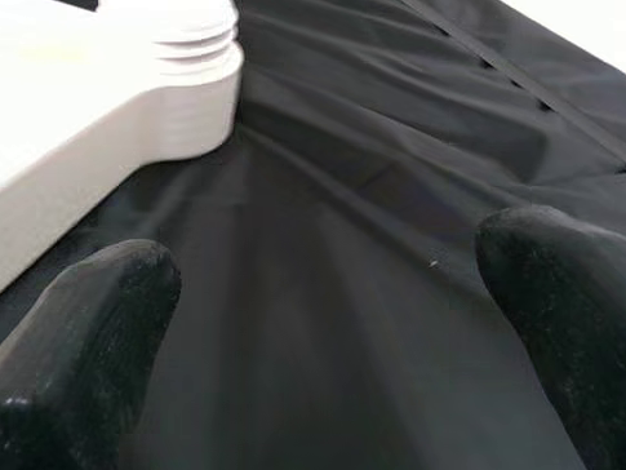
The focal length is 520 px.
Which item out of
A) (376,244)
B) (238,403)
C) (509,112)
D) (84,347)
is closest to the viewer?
(84,347)

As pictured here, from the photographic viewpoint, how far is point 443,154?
0.922 feet

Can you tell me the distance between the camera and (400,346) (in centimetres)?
18.0

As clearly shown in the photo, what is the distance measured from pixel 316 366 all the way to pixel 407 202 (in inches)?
4.02

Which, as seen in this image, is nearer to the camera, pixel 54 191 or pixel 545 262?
pixel 545 262

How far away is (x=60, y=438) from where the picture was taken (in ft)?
0.197

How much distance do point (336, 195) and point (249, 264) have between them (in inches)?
2.40

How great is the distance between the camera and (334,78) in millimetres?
330

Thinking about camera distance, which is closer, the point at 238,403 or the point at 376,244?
the point at 238,403

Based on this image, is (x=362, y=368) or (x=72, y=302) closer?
(x=72, y=302)

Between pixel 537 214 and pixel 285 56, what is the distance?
0.286 metres

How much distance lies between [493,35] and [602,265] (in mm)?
449

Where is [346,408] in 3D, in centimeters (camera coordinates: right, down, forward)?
(1.0, 5.1, 16.0)

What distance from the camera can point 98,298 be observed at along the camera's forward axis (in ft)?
0.233

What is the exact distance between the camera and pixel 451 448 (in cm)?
15.3

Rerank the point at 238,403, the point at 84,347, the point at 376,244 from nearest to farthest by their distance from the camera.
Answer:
the point at 84,347, the point at 238,403, the point at 376,244

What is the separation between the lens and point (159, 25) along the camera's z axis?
7.77 inches

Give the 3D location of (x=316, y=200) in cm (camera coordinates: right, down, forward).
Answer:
(0.2, -1.6, 23.6)

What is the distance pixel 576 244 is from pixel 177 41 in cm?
17.1

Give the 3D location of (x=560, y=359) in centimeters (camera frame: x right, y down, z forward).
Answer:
(3.6, 1.8, 7.9)

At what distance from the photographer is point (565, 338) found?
77 millimetres

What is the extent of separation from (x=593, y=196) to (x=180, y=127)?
21.4 cm

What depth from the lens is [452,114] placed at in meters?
0.322
